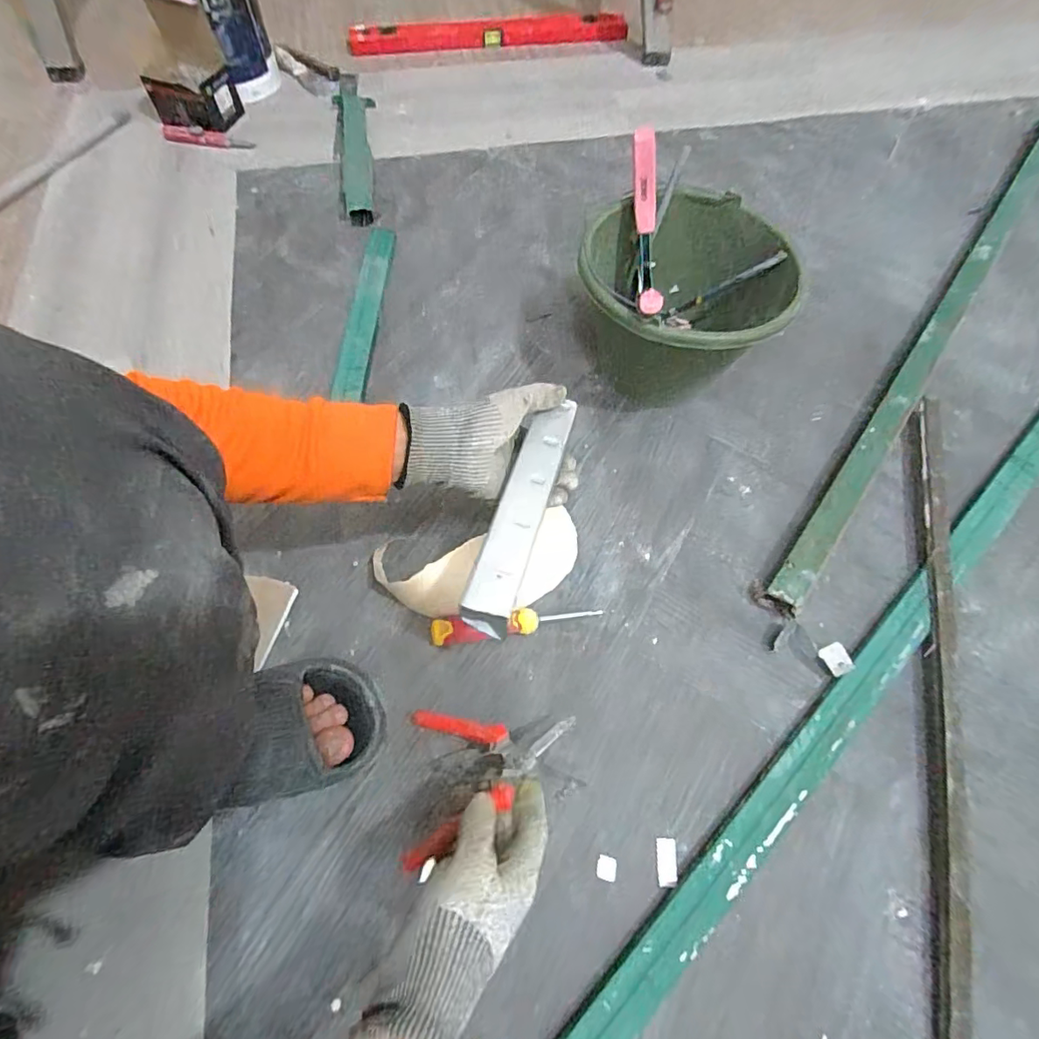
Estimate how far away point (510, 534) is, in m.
0.450
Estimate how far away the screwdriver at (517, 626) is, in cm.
55.7
